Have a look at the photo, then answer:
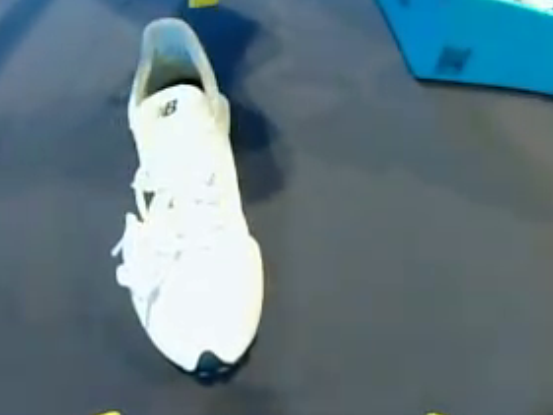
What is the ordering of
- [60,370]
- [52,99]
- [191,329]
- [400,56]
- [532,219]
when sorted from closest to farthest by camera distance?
[191,329]
[60,370]
[532,219]
[52,99]
[400,56]

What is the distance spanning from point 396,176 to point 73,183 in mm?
323

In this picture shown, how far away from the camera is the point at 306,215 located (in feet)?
1.239

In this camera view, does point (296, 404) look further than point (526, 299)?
No

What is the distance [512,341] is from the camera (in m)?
0.330

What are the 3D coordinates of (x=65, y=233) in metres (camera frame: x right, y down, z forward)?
(-0.198, 0.019, 0.356)

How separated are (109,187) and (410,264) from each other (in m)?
0.293

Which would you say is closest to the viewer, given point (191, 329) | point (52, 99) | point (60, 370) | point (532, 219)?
point (191, 329)

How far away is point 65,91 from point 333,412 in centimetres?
45.2

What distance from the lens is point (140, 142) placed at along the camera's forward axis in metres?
0.296

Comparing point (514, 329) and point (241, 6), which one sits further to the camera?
point (241, 6)

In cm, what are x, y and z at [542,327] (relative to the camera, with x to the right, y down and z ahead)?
(26.5, 10.9, 33.8)

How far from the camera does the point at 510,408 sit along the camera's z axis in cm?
30.0

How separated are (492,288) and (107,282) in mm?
357

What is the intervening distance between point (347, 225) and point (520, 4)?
12.67 inches

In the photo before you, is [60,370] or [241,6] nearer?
[60,370]

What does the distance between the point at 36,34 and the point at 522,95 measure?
2.273 feet

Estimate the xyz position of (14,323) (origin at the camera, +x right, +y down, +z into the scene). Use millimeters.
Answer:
(-238, 97, 312)

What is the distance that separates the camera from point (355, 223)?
0.377 m

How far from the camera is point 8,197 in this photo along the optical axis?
0.372 meters

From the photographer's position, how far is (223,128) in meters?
0.327

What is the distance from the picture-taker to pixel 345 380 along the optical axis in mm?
309

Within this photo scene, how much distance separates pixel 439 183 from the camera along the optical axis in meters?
0.406
